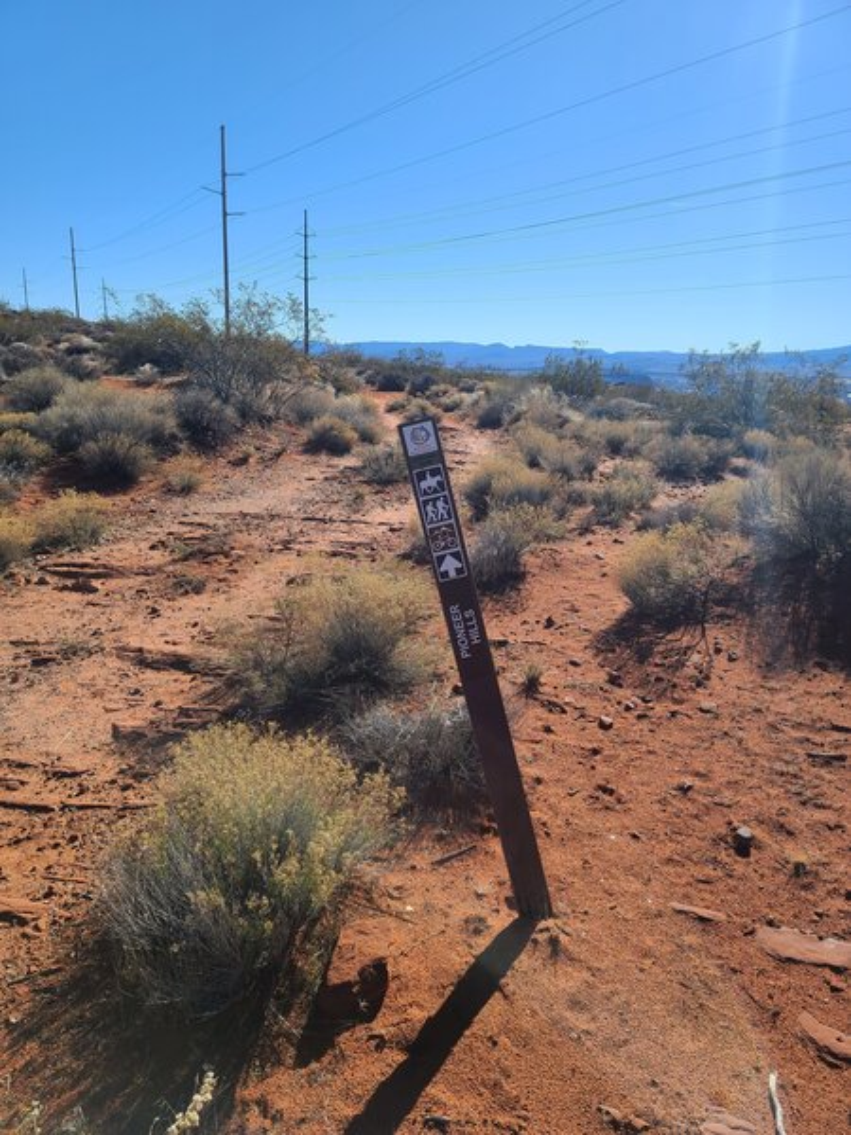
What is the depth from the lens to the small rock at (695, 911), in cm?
356.3
